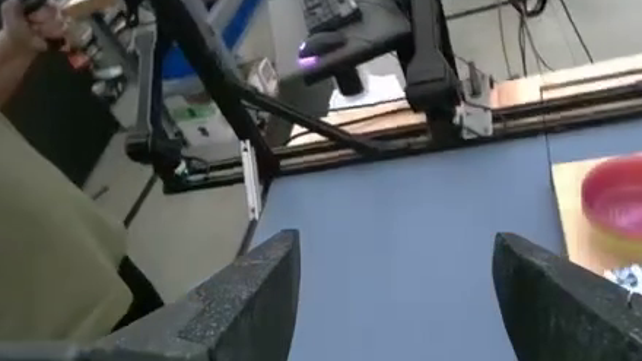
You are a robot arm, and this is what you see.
Operator: is pixel (x=553, y=263) nearer to camera compared to pixel (x=563, y=53)
Write 1 for yes and 0 for no.
Robot: 1
Operator: Could you estimate how far pixel (x=263, y=138) is from the camera? Reply in plain English.
Robot: The camera is 88 centimetres from pixel (x=263, y=138).
Operator: Is pixel (x=603, y=301) nearer to the point the photo was taken from than pixel (x=575, y=57)? Write 1 for yes and 0 for no.
Robot: 1
